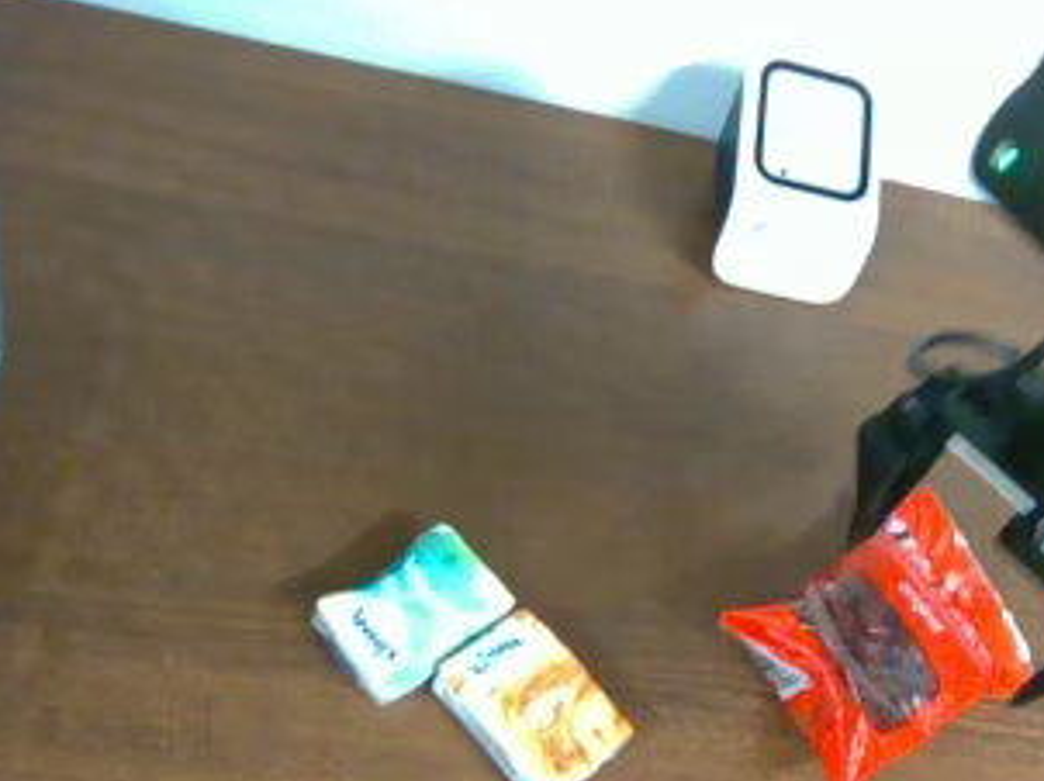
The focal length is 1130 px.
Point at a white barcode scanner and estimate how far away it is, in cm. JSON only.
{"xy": [796, 181], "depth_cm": 65.2}
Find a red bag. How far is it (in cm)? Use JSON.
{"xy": [890, 651], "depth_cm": 48.5}
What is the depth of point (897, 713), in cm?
48.7
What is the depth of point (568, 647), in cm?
53.6
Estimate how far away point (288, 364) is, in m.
0.57
